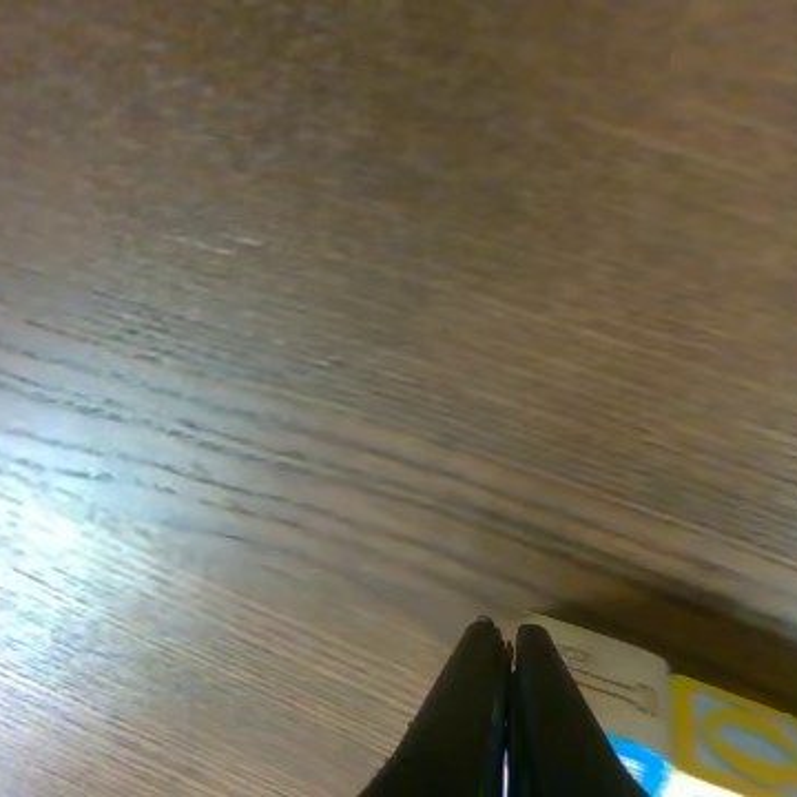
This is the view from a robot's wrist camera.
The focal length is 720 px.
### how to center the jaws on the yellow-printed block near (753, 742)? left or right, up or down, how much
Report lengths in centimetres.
right 4.6 centimeters and down 4.0 centimeters

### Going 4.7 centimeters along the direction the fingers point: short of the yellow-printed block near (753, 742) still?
no

